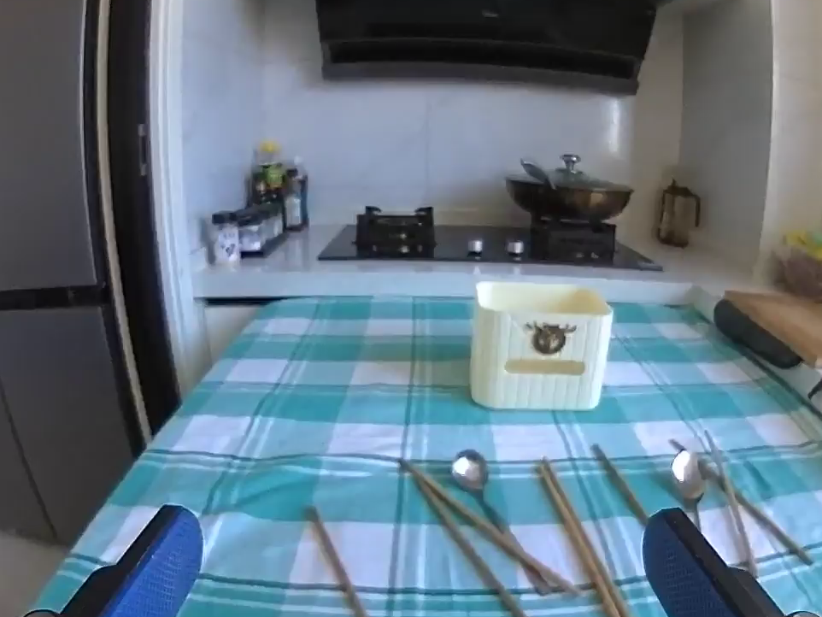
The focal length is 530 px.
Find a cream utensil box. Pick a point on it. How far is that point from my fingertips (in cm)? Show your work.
Where the fingertips would meet: at (418, 499), depth ≈ 13.1 cm
Cream utensil box: at (540, 341), depth ≈ 58.2 cm
Ahead = object depth - fingertip depth = 58.2 - 13.1 = 45.1 cm
Right of the fingertips ≈ 13.6 cm
Down from the fingertips ≈ -5.8 cm
Straight-line distance = √(ahead² + right² + down²) = √(45.1² + 13.6² + (-5.8)²) = 47.5 cm
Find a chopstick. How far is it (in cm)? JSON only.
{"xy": [317, 522], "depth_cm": 43.4}
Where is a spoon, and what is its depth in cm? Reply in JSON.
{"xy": [468, 468], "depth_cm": 48.4}
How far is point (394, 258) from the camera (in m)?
1.07
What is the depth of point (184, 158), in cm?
89.1
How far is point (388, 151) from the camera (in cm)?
141.5
